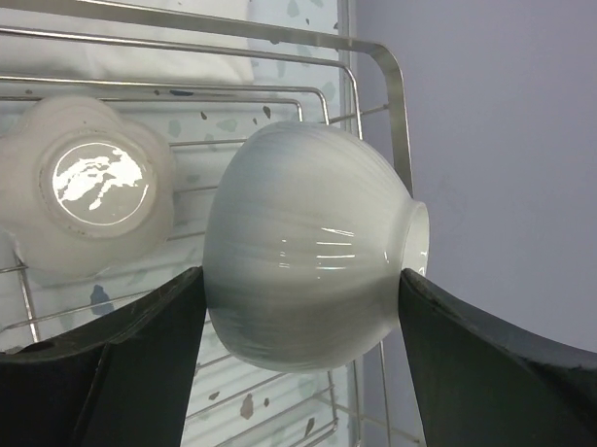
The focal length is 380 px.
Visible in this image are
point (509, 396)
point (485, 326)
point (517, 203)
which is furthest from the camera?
point (517, 203)

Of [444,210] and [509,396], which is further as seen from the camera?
[444,210]

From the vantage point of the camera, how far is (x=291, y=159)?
13.5cm

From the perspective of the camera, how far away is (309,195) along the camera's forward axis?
13.0cm

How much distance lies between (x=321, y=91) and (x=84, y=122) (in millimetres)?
208

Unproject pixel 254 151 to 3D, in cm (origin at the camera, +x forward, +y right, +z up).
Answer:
(14.4, -1.7, 2.7)

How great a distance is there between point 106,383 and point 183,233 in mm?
206

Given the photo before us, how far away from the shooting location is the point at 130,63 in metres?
0.23

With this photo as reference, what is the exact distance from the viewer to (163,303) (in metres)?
0.11

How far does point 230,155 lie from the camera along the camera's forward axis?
11.59 inches

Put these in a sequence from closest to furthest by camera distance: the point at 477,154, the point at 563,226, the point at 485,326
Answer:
the point at 485,326
the point at 563,226
the point at 477,154

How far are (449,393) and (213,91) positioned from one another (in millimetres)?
256

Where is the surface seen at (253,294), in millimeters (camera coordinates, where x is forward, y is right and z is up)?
(127, -15, -24)

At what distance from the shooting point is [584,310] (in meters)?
0.26

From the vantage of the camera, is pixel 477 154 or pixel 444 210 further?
pixel 444 210

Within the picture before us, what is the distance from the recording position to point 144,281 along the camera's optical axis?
0.854 ft

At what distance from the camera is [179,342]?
0.379ft

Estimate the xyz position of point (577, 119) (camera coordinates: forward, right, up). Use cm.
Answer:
(25.7, 19.1, 7.2)

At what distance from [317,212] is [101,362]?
0.254 feet

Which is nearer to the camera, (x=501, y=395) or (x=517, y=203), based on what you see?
(x=501, y=395)

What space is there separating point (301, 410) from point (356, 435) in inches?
3.21

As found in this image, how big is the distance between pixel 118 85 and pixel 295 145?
157mm

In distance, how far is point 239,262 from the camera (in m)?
0.13
